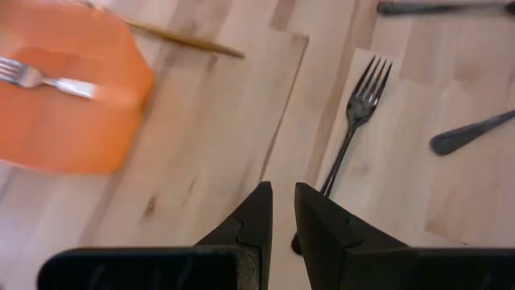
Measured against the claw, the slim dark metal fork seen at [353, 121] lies right.
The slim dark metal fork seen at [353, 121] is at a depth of 226 millimeters.
